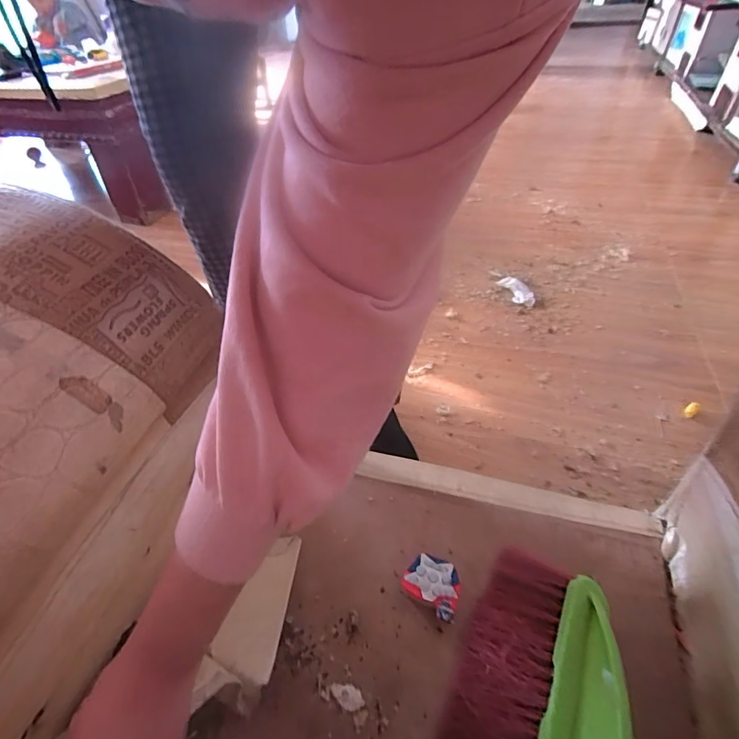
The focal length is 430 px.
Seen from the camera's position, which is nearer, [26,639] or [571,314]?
[26,639]

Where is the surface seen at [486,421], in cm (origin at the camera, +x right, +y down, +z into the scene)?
(22.3, 9.9, 87.4)

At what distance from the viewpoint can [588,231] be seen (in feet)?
4.671

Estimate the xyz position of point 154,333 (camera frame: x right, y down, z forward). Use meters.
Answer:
(-0.236, -0.040, 0.450)

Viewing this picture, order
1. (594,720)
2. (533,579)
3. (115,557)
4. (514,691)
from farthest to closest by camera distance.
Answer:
(533,579), (115,557), (514,691), (594,720)

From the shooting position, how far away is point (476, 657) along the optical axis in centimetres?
43.5

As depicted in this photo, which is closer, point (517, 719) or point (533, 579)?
point (517, 719)

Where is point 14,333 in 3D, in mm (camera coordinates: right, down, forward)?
(-320, -33, 362)

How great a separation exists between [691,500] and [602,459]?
13.76 inches

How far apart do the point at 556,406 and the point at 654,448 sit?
17.0cm

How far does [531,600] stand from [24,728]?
1.546 ft

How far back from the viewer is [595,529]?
553mm

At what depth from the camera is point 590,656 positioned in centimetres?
38.3

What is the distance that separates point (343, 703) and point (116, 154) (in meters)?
1.609

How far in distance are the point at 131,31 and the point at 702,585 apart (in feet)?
2.780

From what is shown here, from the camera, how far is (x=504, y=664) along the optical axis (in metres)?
0.411

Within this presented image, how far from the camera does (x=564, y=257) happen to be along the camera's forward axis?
1.339 meters

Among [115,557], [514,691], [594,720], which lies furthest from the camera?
[115,557]

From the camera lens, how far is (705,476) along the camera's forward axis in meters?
0.474

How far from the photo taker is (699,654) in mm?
456

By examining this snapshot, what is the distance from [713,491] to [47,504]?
61.0cm

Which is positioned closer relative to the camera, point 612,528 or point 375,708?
point 375,708

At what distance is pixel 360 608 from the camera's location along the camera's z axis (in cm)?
49.4
